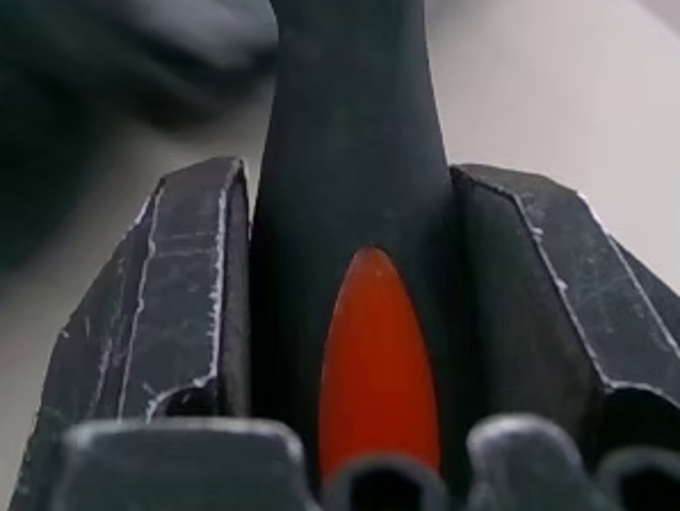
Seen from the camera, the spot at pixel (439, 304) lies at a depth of nine centimetres.
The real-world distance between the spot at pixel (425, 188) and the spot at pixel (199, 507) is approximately four centimetres.
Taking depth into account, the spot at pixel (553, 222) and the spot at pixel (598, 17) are twenty-three centimetres apart.
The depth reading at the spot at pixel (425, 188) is nine centimetres.
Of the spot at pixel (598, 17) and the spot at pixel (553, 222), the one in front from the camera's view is the spot at pixel (553, 222).
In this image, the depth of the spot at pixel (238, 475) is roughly six centimetres.
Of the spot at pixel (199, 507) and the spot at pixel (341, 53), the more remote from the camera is the spot at pixel (341, 53).
